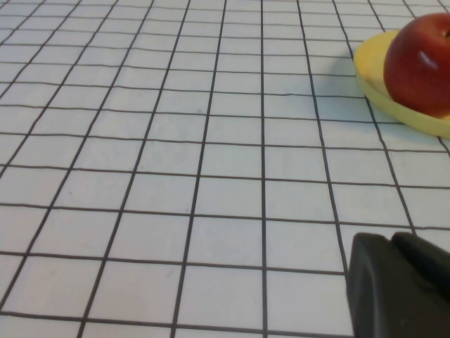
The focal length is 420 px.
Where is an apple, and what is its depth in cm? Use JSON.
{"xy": [418, 56], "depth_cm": 32.2}
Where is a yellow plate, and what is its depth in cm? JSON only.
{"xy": [370, 53], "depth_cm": 43.4}
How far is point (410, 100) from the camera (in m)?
0.341
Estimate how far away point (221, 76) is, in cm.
42.4
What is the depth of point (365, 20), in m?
0.515
